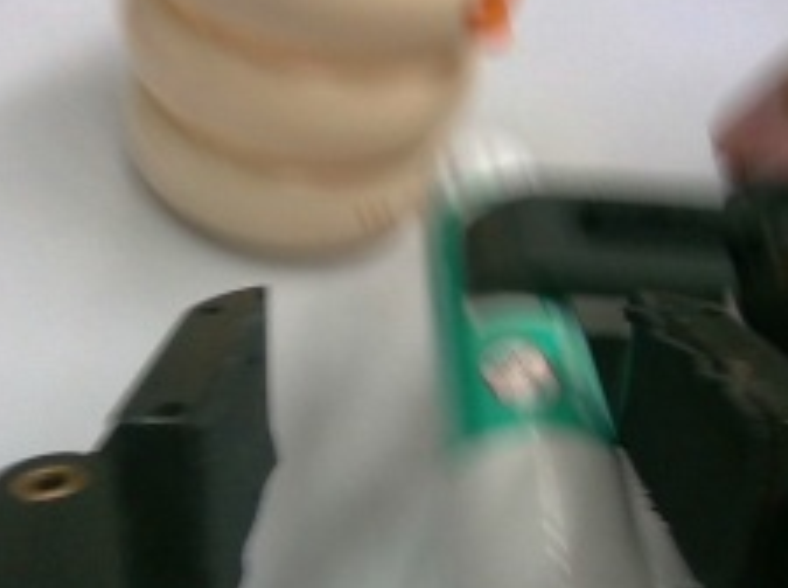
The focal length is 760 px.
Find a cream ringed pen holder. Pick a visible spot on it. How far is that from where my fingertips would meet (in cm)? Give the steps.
Where the fingertips would meet: at (443, 373), depth ~ 11.4 cm
Cream ringed pen holder: at (313, 15), depth ~ 17.0 cm
Ahead = object depth - fingertip depth = 17.0 - 11.4 = 5.6 cm
Right of the fingertips ~ -2.4 cm
Down from the fingertips ~ -7.6 cm
Straight-line distance = sqrt(ahead**2 + right**2 + down**2) = sqrt(5.6**2 + (-2.4)**2 + (-7.6)**2) = 9.7 cm
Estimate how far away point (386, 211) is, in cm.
22.3
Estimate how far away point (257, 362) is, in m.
0.096
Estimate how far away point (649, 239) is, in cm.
10.2
